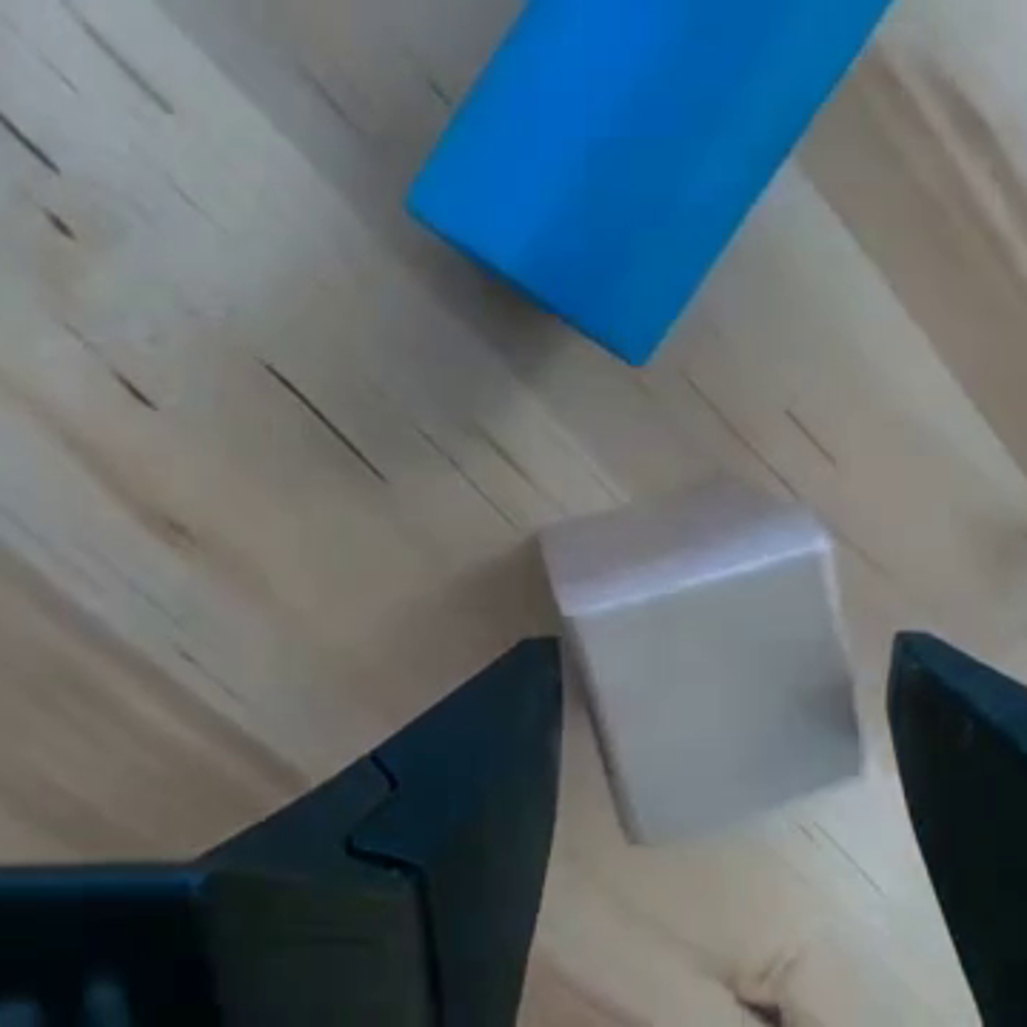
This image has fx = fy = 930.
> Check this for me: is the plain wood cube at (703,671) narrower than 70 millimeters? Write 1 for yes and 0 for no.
1
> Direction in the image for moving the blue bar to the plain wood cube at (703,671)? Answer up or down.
down
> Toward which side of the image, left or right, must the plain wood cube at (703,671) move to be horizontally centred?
left
